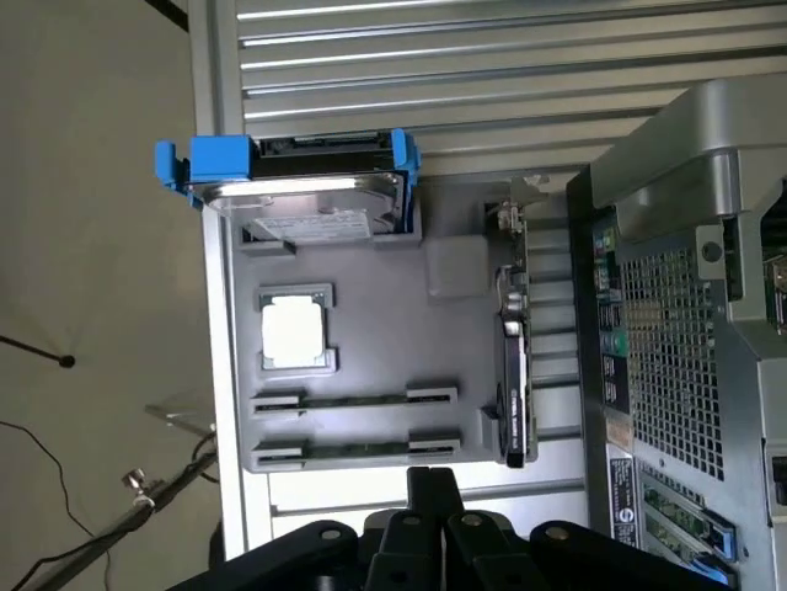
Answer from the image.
What's the square silver processor @ column 296, row 350's width? Reply in plain English. Answer: Roughly 46 mm.
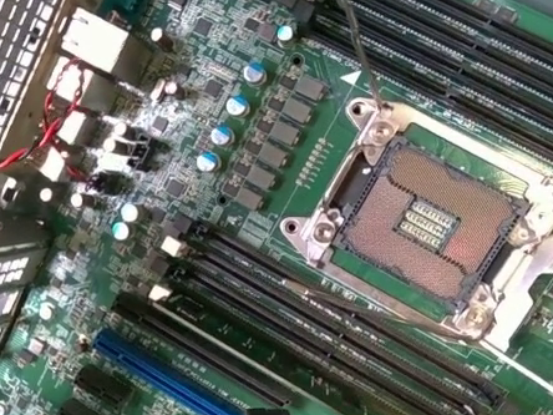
What's the CPU socket @ column 471, row 246's width? Reply in plain English. Answer: Roughly 86 mm.
